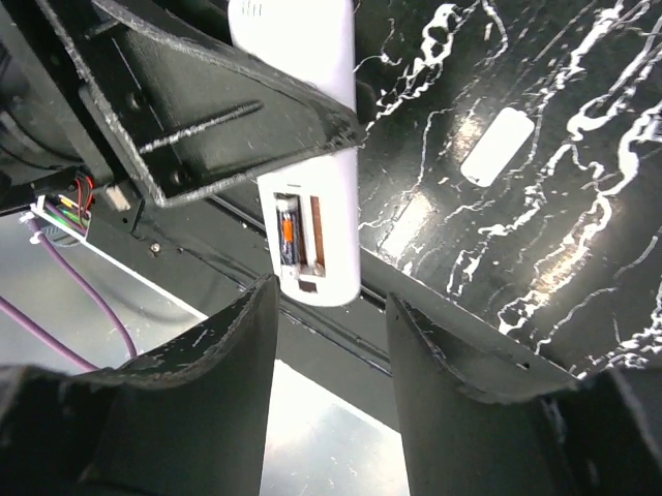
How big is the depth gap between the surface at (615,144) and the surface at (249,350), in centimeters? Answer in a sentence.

In this image, the surface at (615,144) is behind the surface at (249,350) by roughly 20cm.

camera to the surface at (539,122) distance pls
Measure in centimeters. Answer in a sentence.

Relative to the camera, the surface at (539,122) sits at a depth of 31cm.

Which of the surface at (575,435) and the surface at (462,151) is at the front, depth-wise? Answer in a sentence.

Looking at the surface at (575,435) and the surface at (462,151), what sits nearer the lens is the surface at (575,435).

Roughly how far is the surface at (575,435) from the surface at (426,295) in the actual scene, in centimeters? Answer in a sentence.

The Euclidean distance from the surface at (575,435) to the surface at (426,295) measures 35cm.

